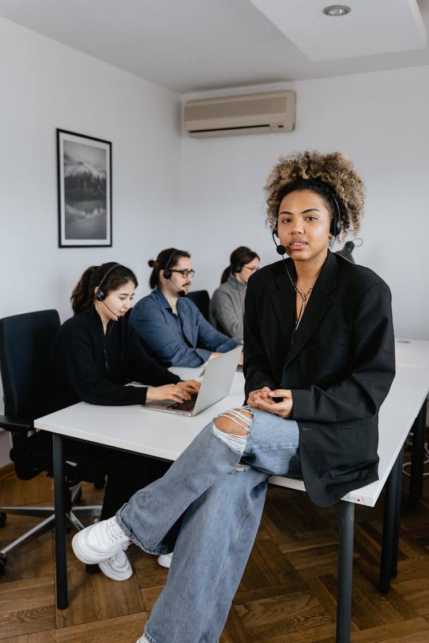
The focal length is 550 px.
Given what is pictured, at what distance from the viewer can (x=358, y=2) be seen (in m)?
2.51

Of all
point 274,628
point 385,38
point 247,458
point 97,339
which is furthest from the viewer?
point 385,38

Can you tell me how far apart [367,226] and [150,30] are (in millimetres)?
2029

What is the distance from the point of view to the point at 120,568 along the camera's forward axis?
2150 mm

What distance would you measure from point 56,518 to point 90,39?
2759 mm

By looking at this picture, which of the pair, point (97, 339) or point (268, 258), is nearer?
point (97, 339)

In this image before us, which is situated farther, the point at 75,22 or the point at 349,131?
the point at 349,131

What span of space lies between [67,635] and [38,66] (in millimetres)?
2936

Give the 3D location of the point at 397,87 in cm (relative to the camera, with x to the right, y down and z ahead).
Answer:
(129, -166, 390)

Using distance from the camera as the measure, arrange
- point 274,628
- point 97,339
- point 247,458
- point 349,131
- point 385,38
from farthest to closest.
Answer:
point 349,131
point 385,38
point 97,339
point 274,628
point 247,458

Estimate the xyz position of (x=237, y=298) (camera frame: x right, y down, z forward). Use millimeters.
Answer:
(153, -159, 3730)

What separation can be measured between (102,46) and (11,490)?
2.69m

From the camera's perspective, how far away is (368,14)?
2.67 metres

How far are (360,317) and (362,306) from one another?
0.10 feet

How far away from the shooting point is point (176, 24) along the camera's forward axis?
3062 millimetres

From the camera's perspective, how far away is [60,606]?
1983 mm

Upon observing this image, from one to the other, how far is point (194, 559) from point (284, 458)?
13.5 inches

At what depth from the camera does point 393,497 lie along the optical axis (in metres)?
2.02

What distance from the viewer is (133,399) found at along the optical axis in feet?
6.62

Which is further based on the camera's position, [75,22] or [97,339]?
[75,22]

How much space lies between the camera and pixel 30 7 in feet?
9.31

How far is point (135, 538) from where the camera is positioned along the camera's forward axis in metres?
1.51

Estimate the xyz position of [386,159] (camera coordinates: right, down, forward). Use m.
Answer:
(1.25, -1.18, 4.01)
